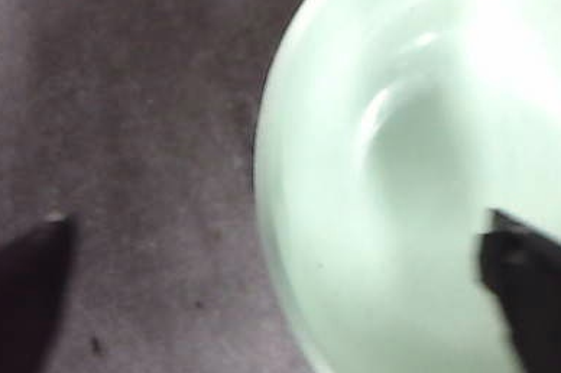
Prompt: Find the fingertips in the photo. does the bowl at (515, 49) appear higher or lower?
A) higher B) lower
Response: A

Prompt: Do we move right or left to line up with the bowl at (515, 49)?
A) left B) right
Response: B

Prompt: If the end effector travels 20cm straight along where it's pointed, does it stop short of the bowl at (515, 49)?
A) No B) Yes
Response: A

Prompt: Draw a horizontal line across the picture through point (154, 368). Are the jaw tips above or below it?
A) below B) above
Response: B

